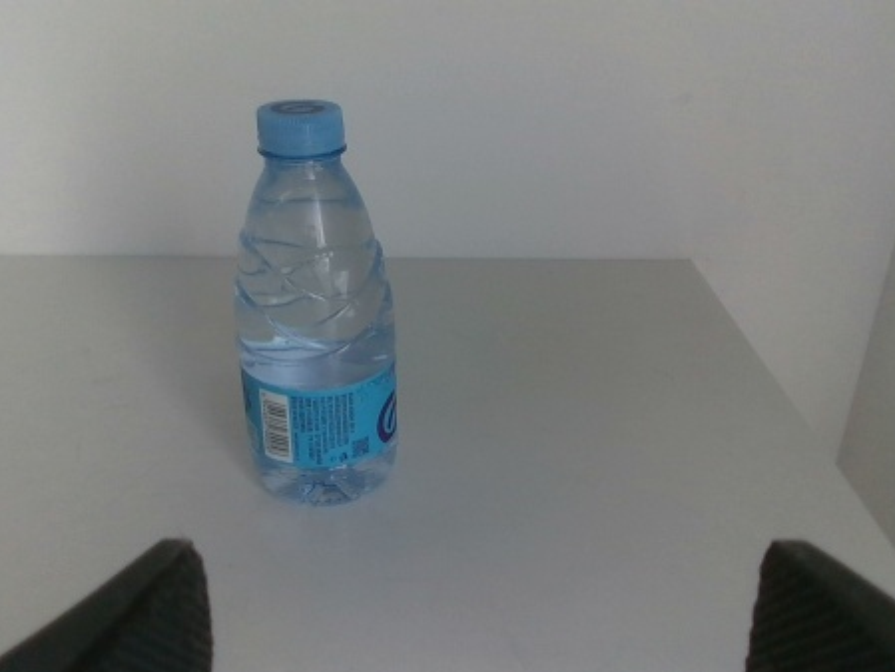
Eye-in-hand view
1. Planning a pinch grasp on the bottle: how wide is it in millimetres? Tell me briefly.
The bottle measures 64 millimeters across.
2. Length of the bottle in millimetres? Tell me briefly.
Measured along its longest side, the bottle is about 167 millimeters.
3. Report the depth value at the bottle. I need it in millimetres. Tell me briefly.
In camera coordinates, the bottle has a depth of 349 millimeters.
